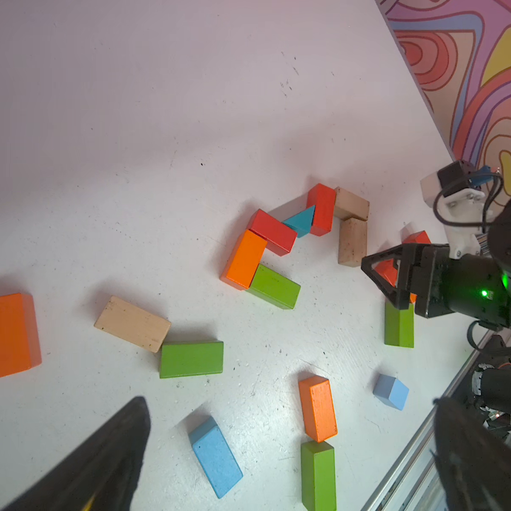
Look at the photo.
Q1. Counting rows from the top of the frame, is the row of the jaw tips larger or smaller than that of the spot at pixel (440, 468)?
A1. Smaller

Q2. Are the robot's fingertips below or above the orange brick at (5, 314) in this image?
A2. Below

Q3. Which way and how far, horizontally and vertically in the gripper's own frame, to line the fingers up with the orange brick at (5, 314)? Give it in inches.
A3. Left 8.9 in; down 2.3 in

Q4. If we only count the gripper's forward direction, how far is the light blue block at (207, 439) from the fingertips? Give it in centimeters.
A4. 10.8 cm

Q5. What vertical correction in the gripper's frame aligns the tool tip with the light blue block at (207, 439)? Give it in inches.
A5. Down 7.5 in

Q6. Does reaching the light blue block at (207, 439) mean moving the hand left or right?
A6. Left

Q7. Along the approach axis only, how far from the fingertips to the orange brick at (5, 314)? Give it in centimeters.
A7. 12.1 cm

